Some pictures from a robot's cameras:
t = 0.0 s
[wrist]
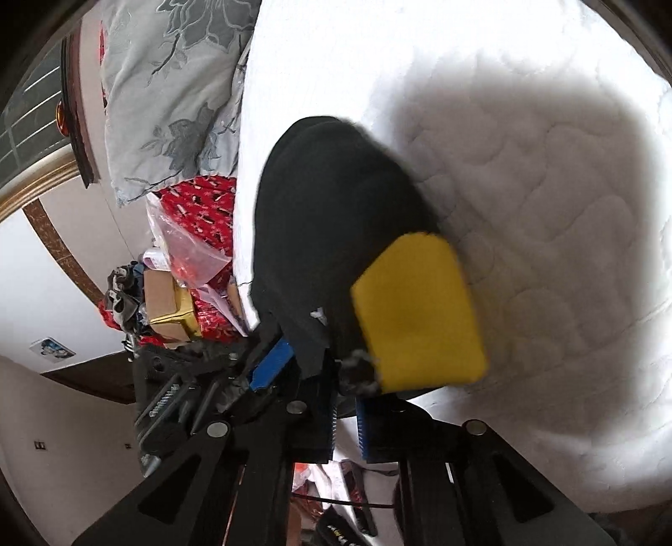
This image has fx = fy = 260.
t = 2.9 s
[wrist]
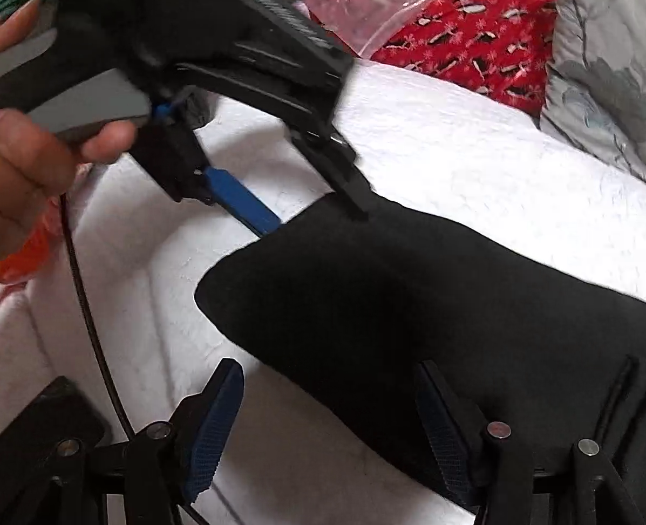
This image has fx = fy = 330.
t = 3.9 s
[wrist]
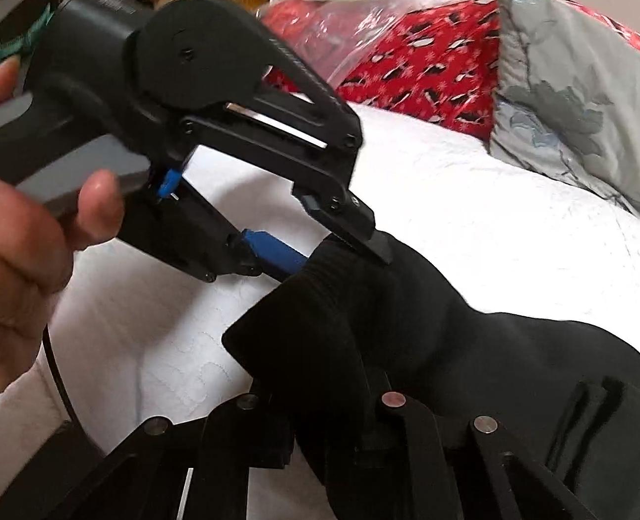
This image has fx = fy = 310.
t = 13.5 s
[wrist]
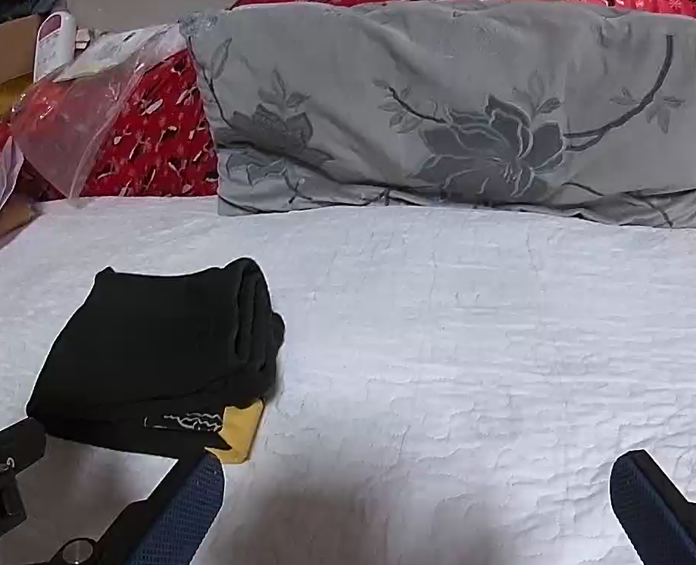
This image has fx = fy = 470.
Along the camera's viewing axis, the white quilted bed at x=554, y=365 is 30.0 centimeters out.
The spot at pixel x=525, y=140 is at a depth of 44.6 centimeters.
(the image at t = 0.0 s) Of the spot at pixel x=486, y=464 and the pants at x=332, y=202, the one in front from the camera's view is the spot at pixel x=486, y=464.
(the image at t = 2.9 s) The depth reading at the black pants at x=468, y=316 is 15.0 centimeters.
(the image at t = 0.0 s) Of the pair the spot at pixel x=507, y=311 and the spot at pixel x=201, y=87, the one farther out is the spot at pixel x=201, y=87.
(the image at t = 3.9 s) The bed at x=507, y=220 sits 24.7 centimeters from the camera.
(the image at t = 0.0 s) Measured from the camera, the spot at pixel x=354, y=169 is 8.0 centimeters away.
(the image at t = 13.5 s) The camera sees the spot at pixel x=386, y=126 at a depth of 48.0 centimeters.
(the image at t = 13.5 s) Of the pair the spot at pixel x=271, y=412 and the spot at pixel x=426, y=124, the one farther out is the spot at pixel x=426, y=124.
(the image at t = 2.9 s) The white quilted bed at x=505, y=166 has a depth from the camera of 26.3 centimeters.
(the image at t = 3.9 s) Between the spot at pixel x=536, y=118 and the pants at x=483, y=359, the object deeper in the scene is the spot at pixel x=536, y=118.
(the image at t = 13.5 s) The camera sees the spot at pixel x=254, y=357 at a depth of 28.2 centimeters.
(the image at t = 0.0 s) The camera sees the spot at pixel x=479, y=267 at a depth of 7.6 centimeters.
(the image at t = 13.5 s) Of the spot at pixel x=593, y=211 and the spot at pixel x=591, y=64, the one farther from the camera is the spot at pixel x=593, y=211.
